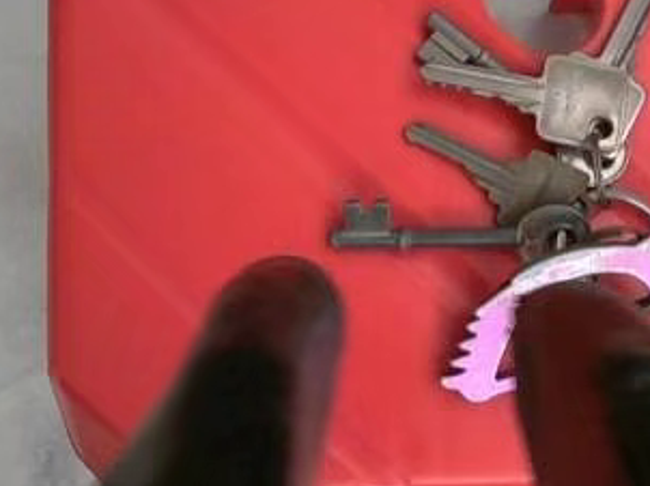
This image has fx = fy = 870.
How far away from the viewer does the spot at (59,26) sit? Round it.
22 cm or so.

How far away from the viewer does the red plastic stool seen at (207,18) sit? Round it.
22 cm or so.

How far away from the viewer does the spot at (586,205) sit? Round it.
20 cm or so.

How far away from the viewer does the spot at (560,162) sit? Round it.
20 cm or so.

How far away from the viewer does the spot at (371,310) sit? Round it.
21 cm or so.

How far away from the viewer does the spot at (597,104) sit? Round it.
21 cm or so.

